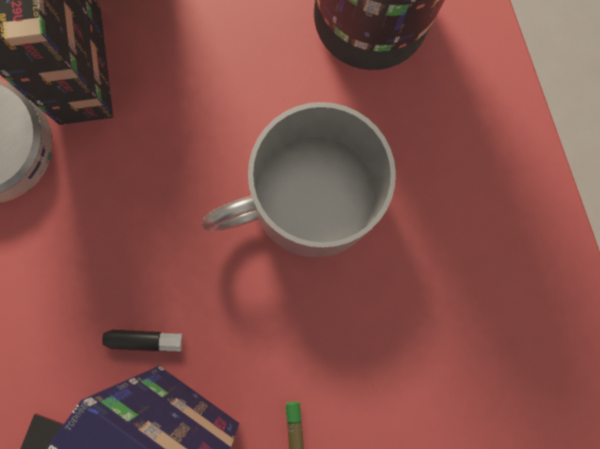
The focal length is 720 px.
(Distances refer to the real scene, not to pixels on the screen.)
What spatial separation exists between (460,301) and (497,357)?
0.047 metres

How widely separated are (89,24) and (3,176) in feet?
0.390

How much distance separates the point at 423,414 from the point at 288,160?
0.205 metres

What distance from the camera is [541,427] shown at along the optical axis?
510 mm

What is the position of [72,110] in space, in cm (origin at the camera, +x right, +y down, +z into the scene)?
(-15.8, -7.9, 49.7)

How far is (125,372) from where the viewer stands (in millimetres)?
507

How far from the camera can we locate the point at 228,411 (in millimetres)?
505

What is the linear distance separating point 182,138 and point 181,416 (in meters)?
0.212

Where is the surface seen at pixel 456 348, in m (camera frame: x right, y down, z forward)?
(0.111, 0.089, 0.515)

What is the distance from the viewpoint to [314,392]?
50.8 cm

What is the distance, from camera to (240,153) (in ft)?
1.732

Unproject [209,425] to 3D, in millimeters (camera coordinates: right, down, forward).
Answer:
(-54, 120, 431)

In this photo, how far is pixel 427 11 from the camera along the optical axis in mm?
449

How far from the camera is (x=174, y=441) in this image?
34.5 centimetres

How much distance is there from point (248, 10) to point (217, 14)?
0.024 meters

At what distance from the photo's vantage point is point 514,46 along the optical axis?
21.39 inches

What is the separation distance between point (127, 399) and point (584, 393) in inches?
12.91

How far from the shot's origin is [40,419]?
1.630 ft
